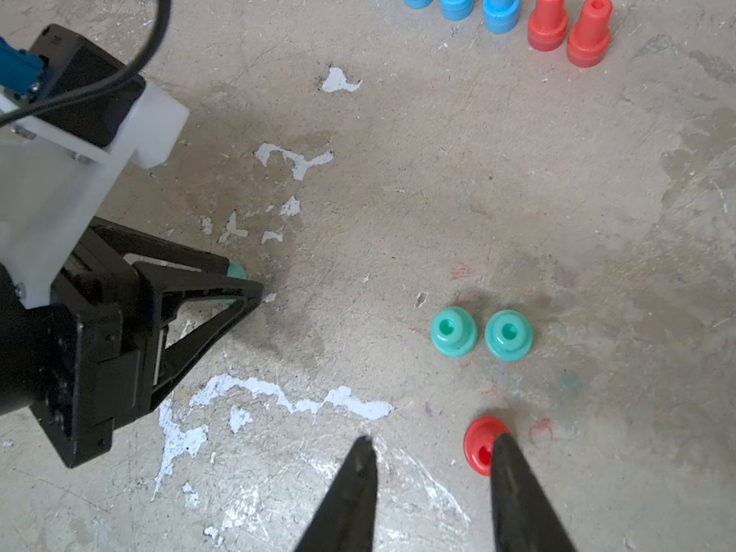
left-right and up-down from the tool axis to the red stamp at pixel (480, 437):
Right 0.023 meters, then down 0.082 meters.
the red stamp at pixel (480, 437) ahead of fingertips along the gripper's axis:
0.069 meters.
